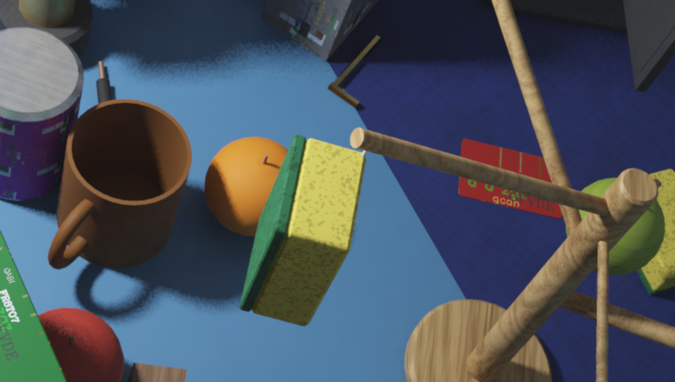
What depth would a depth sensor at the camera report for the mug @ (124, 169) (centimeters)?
about 96.5 centimeters
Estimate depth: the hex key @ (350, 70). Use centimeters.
about 106.1 centimeters
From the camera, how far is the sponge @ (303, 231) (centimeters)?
about 62.3 centimeters
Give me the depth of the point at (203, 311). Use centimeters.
about 92.9 centimeters
